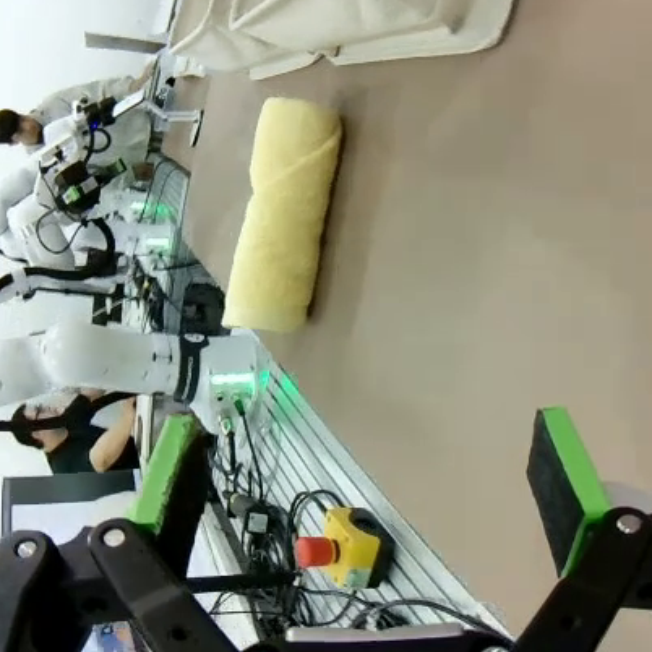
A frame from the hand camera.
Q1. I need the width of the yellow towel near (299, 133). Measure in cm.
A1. 7.1 centimeters

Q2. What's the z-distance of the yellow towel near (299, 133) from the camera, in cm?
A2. 50.4 centimeters

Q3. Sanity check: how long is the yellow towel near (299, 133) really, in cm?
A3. 20.9 centimeters

